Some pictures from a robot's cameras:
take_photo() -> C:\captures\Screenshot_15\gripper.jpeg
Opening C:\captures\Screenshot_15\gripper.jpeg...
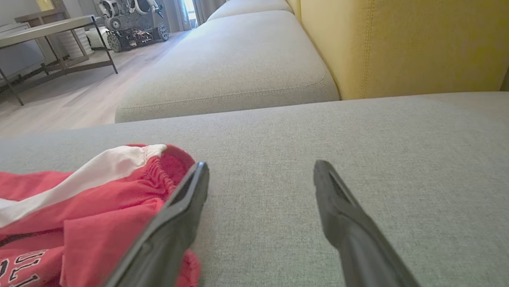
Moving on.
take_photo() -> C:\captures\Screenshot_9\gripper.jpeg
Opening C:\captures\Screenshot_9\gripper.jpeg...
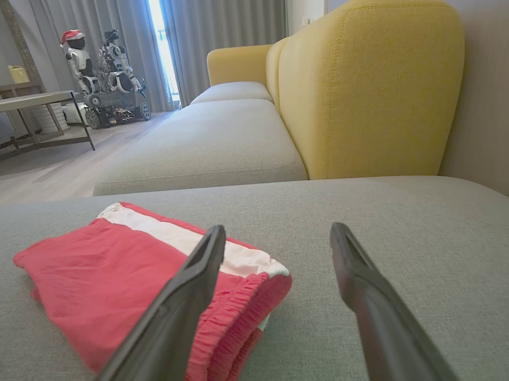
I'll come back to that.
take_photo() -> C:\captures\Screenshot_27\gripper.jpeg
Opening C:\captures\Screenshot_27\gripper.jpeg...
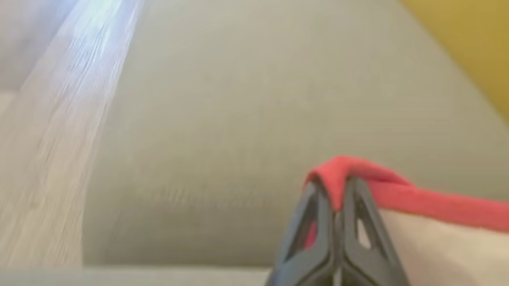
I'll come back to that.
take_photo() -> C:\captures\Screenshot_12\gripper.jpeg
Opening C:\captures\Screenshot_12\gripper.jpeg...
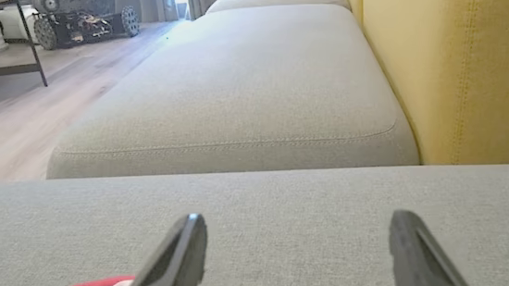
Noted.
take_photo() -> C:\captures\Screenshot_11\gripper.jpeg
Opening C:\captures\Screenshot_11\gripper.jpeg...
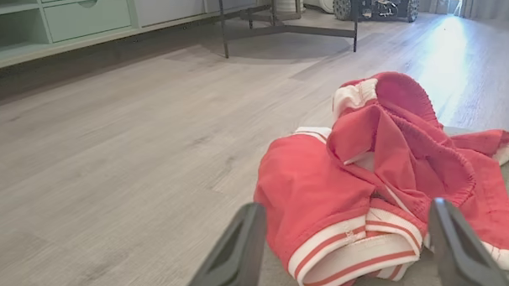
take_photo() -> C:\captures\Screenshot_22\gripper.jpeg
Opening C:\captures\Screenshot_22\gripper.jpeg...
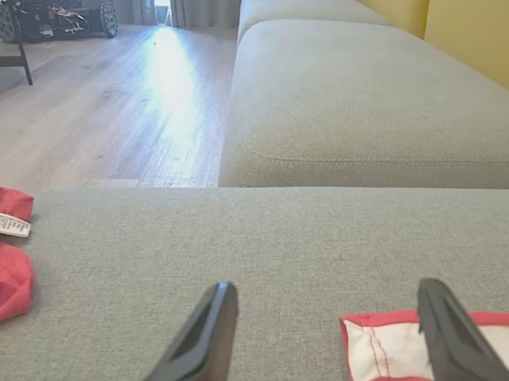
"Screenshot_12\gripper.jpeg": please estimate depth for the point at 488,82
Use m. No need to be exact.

0.53 meters.

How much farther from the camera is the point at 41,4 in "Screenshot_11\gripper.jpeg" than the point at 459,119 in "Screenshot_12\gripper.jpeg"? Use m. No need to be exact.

1.24 meters.

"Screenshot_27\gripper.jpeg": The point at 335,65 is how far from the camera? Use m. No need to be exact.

0.62 meters.

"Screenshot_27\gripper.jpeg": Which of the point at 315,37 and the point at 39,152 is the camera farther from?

The point at 39,152.

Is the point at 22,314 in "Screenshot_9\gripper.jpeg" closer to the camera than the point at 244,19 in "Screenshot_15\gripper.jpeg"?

Yes.

